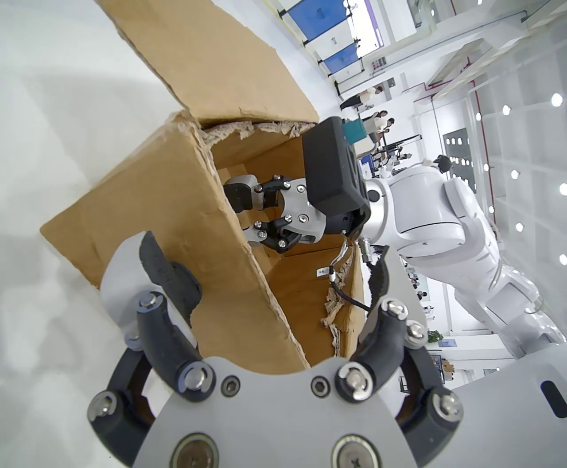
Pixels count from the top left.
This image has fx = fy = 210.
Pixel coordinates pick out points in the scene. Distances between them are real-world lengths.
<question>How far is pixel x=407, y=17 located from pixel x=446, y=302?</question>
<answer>about 7.7 meters</answer>
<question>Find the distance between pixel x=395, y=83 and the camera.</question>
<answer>about 6.1 meters</answer>
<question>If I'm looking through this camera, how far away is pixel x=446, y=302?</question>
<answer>about 6.3 meters</answer>
